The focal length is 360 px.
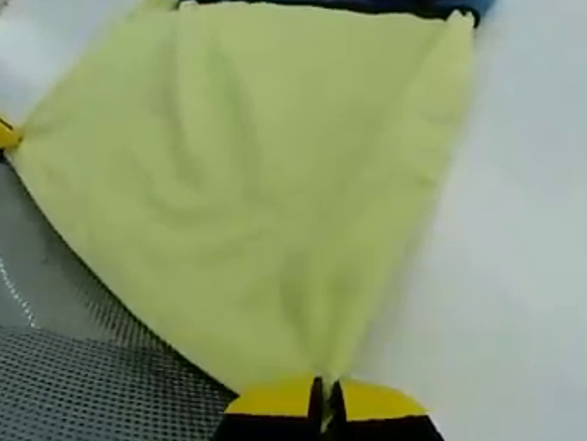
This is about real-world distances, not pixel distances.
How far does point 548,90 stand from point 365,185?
0.127 meters

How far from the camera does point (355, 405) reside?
0.086m

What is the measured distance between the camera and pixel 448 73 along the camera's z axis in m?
0.176

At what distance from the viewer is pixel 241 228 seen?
0.594 feet

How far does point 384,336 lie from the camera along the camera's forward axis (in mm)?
144

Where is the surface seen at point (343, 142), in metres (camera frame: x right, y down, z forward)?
(0.025, -0.040, 0.182)

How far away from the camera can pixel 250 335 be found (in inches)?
5.99

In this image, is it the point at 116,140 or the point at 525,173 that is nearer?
the point at 525,173

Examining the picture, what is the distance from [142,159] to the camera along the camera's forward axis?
0.736ft

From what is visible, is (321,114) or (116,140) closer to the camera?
(321,114)

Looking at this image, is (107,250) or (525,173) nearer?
(525,173)

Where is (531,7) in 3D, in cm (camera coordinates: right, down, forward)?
(16.8, -15.7, 19.0)

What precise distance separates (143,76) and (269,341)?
234 mm

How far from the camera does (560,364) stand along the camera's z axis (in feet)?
0.376

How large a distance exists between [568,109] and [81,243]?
30.8 centimetres

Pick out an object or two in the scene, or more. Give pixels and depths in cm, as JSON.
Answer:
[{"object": "garment", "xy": [283, 167], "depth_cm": 18.8}]

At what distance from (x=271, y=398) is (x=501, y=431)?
0.101 m

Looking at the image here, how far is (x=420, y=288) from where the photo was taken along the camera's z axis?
14.8 centimetres
